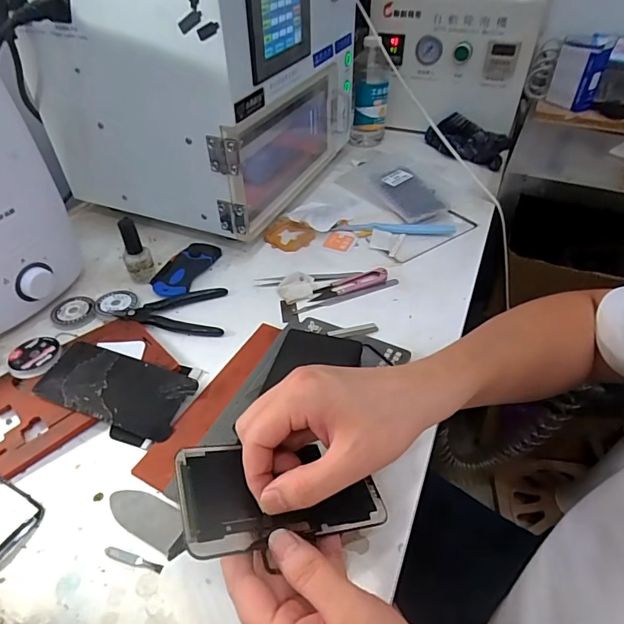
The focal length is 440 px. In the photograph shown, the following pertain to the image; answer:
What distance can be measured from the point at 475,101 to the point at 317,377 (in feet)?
2.392

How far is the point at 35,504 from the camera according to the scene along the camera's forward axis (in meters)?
0.333

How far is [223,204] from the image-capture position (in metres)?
0.523

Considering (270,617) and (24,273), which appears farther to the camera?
(24,273)

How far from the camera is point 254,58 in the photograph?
44.8cm

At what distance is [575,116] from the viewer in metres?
0.725

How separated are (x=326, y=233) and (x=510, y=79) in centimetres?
43.0

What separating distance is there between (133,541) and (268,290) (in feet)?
0.953

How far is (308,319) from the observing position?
476mm

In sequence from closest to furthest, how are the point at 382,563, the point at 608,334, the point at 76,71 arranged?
the point at 382,563, the point at 608,334, the point at 76,71

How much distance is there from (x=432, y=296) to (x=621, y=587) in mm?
310

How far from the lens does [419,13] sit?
0.707 metres

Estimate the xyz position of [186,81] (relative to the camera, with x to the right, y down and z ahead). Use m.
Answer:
(-0.126, -0.230, 0.440)

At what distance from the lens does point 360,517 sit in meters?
0.300

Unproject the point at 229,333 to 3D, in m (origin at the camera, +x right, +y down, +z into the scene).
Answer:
(-0.089, 0.023, 0.468)

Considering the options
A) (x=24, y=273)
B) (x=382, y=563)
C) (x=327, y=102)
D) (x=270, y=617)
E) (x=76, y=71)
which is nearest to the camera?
(x=270, y=617)

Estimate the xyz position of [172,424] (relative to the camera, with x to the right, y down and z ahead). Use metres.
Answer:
(-0.121, 0.098, 0.378)

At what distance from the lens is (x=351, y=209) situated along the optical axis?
0.629 meters

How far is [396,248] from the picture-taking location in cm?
57.1

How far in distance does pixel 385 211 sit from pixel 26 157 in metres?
0.434

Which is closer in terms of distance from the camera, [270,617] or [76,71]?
[270,617]

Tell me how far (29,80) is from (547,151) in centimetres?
74.3

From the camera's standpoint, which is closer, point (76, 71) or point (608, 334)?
point (608, 334)
